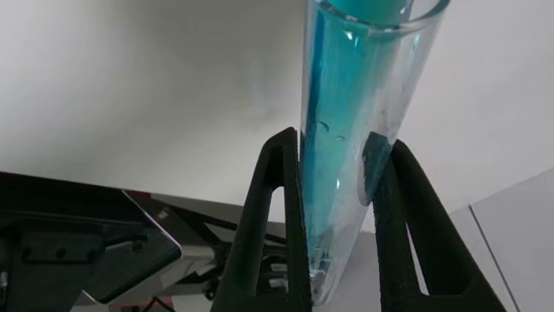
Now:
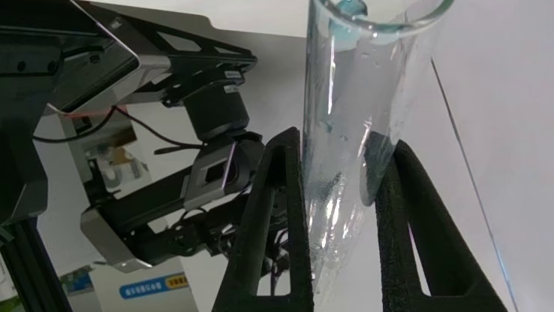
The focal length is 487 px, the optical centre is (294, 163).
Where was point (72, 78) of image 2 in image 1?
[112, 267]
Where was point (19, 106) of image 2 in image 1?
[51, 295]
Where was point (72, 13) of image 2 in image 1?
[121, 203]
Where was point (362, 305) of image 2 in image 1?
out of view
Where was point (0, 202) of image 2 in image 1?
out of view
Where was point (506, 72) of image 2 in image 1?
out of view
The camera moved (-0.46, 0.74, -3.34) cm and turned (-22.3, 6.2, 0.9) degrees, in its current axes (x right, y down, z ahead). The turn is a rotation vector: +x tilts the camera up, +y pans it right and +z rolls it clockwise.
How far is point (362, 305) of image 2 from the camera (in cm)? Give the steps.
Same point in image 1: out of view, so can't triangulate
Estimated depth: about 92.1 cm
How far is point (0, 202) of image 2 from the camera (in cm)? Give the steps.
Same point in image 1: out of view, so can't triangulate
Estimated depth: about 44.3 cm
